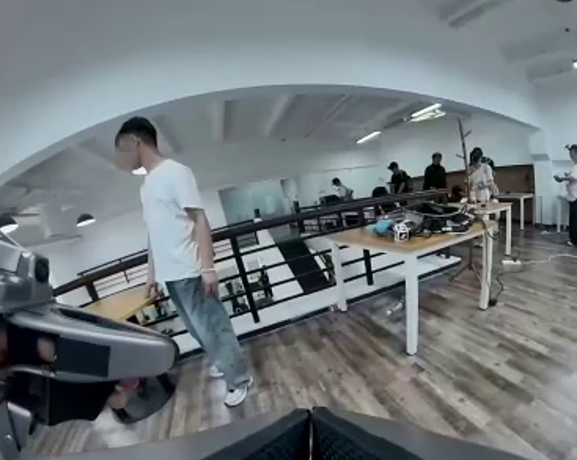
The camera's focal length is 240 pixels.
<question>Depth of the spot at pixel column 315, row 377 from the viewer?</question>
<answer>4.3 feet.</answer>
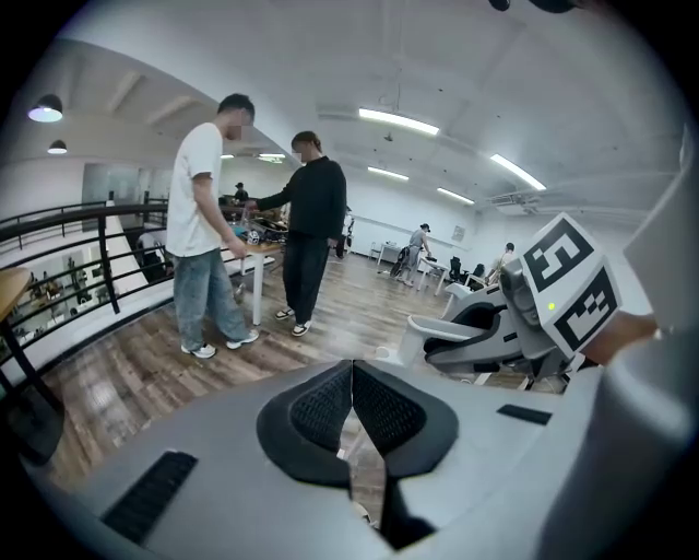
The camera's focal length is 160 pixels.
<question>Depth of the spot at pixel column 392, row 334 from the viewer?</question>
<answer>6.3 feet.</answer>
